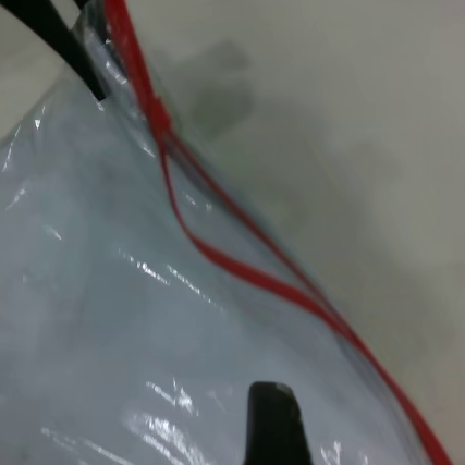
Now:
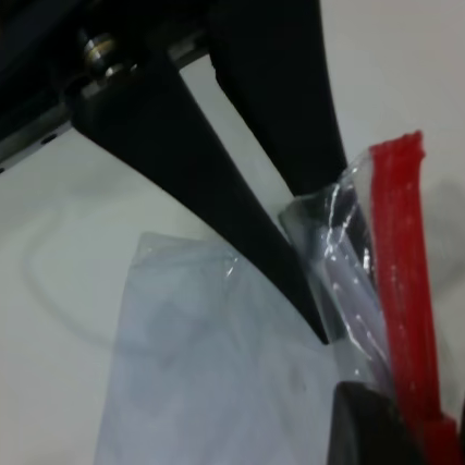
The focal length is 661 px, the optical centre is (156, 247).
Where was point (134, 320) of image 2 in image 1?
[49, 208]
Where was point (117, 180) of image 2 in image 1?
[22, 95]
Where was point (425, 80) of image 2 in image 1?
out of view
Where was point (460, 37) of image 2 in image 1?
out of view
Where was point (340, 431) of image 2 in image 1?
on the gripper
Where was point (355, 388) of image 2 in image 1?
on the gripper
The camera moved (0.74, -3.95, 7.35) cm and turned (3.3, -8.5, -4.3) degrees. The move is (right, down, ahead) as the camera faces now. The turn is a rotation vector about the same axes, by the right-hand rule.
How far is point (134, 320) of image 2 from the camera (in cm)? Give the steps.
In image 1: (49, 208)
Lens distortion: small
Without the rotation = (49, 208) rotated by (-3.3, 8.5, 4.3) degrees = (150, 242)
Parallax in y = 242 − 320 = -78 px
Pixels from centre = 242 − 247 = -5 px
Depth = (focal length × move down − pixels from centre × move ahead) / parallax = (661 × (-3.95) − (-5) × 7.35) / (-78) = (-2610.95 − (-36.75)) / (-78) = -2574.2 / (-78) = 33.0 cm
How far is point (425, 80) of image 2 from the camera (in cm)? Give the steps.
In image 1: out of view, so can't triangulate
Depth by eye ≈ 32.8 cm
